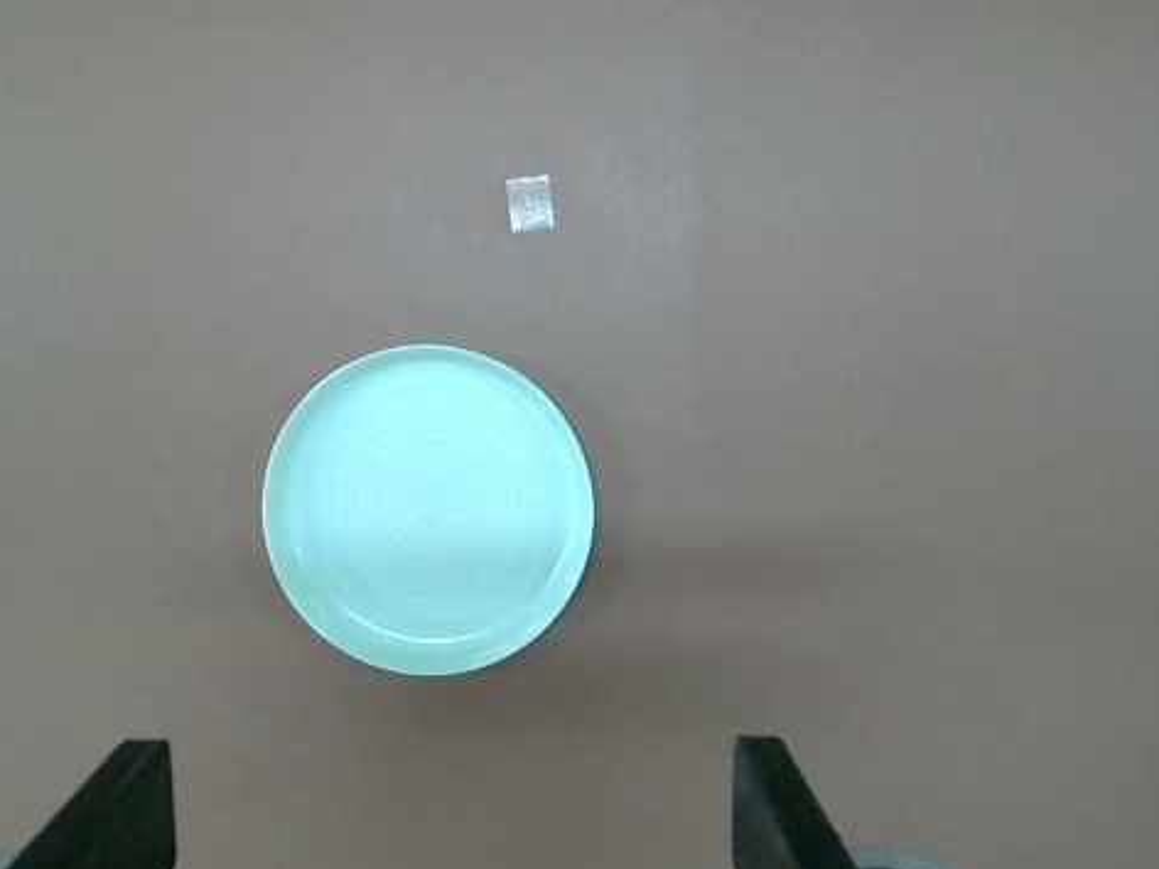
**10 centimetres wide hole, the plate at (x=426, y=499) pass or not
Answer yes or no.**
no

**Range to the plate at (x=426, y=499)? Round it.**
54 centimetres

